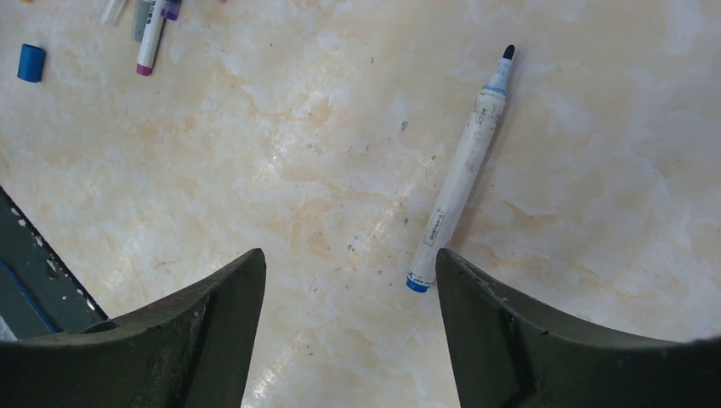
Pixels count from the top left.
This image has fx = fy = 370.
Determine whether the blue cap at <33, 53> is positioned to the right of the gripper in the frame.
no

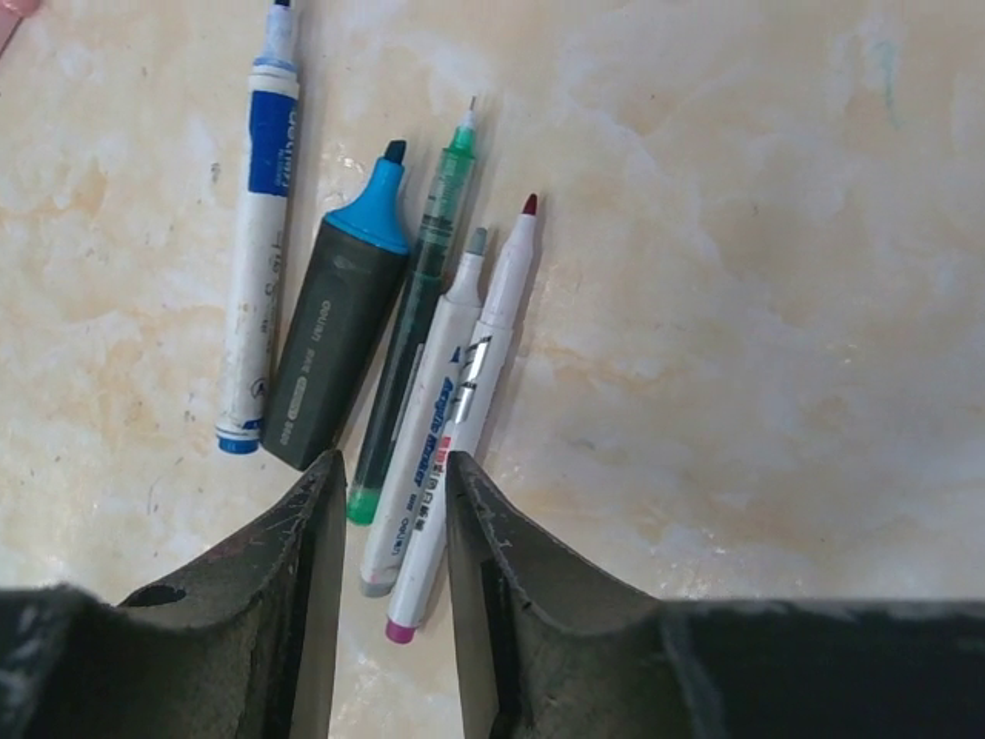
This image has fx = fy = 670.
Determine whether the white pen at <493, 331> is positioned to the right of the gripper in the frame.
yes

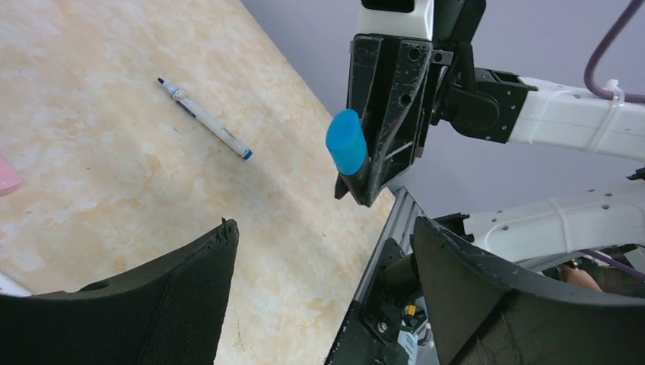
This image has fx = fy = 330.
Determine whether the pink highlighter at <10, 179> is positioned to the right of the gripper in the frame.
no

